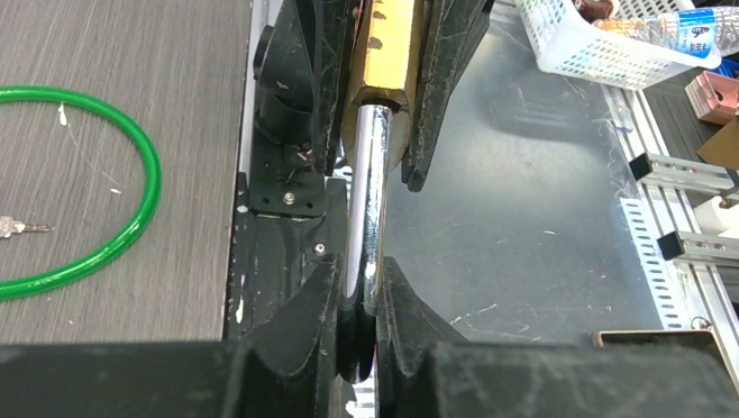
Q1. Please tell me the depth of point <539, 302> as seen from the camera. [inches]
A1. About 19.4 in

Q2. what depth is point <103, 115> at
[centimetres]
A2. About 42.3 cm

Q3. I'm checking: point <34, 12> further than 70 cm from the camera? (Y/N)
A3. N

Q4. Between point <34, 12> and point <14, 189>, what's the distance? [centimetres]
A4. About 19.2 cm

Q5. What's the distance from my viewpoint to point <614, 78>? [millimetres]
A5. About 690 mm

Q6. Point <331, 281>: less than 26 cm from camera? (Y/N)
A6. Y

